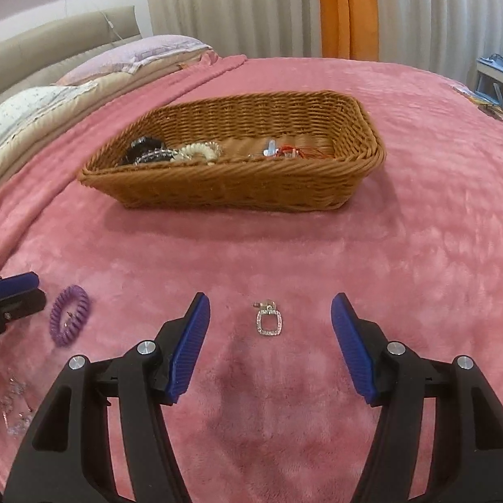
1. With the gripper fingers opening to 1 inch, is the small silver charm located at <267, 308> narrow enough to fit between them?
yes
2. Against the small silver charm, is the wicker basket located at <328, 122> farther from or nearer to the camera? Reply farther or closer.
farther
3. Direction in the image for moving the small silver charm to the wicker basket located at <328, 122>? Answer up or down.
up
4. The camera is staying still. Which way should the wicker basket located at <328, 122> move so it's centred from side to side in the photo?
left
